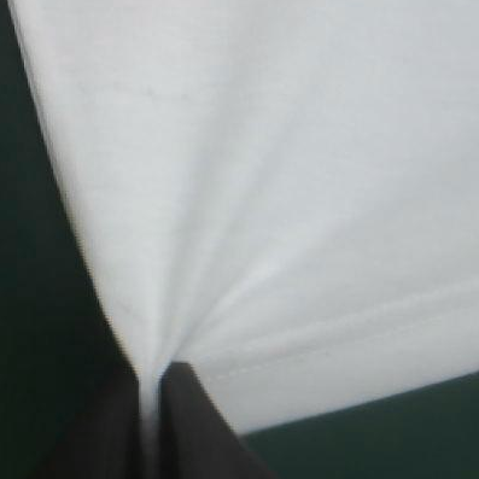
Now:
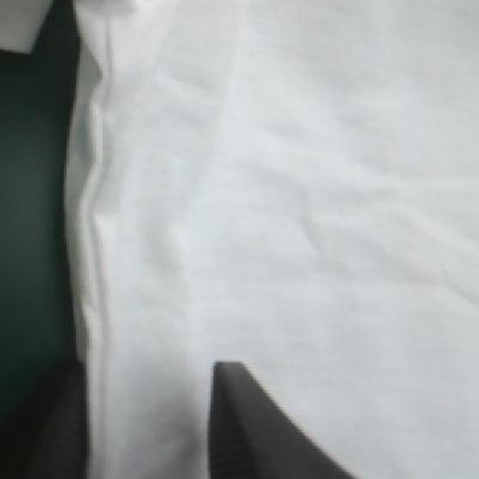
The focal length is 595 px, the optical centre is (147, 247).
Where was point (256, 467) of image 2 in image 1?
on the gripper
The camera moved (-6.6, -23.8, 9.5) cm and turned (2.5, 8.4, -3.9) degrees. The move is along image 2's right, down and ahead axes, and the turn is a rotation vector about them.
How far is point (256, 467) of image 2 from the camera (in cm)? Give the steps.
In image 1: it moves with the camera, so can't triangulate
Depth by eye ≈ 8.0 cm
